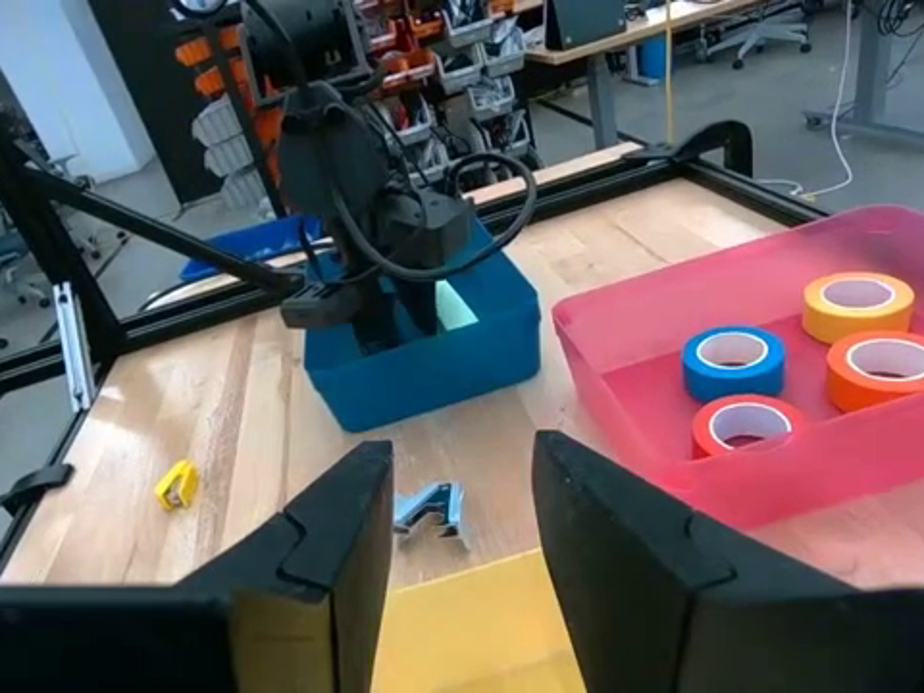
Left/right direction to push the blue tape roll at 730,355 to the orange tape roll at 888,366: right.
To line up with the gripper, the yellow tape roll at 857,301 should be shifted sideways, as seen in the image, to the left.
